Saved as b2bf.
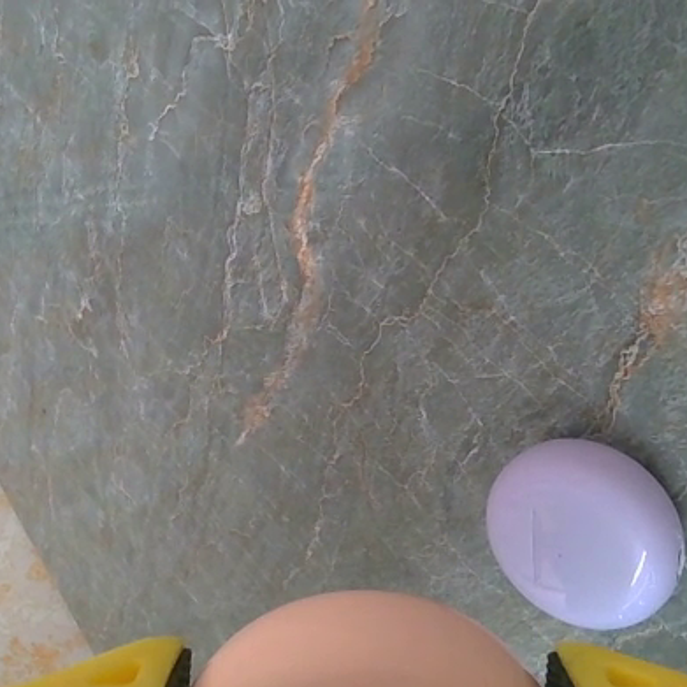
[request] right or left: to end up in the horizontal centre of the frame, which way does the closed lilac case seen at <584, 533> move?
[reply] left
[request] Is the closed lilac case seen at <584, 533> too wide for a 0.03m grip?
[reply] yep
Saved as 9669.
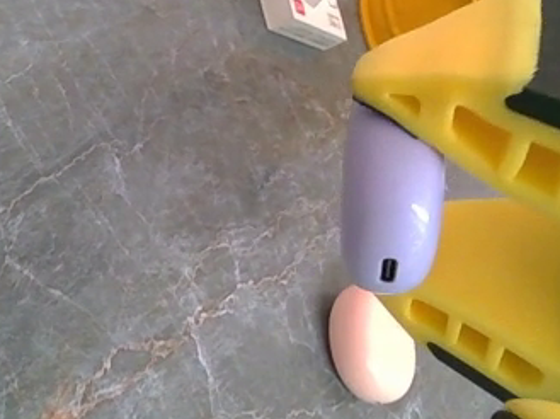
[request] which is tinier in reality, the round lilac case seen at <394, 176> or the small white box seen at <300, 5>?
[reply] the round lilac case
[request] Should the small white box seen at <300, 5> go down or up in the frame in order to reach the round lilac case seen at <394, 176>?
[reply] down
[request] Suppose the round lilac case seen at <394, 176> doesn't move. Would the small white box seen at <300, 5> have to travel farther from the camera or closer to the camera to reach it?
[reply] closer
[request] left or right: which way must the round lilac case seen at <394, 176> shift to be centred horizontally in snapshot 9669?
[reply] left
